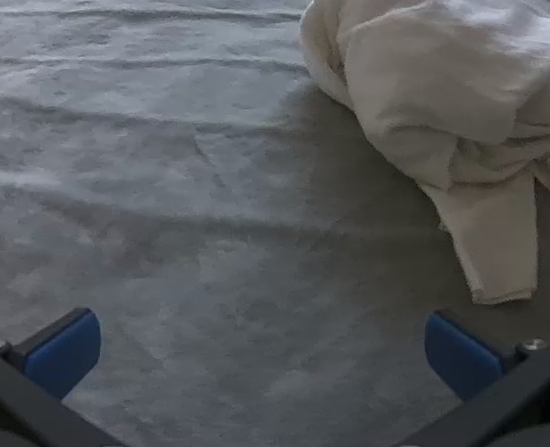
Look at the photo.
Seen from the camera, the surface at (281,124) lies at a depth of 25 cm.
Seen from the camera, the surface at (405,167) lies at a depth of 22 cm.
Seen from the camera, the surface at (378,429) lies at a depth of 16 cm.
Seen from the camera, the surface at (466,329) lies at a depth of 12 cm.
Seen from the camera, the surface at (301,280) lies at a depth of 20 cm.
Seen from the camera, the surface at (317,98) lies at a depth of 27 cm.
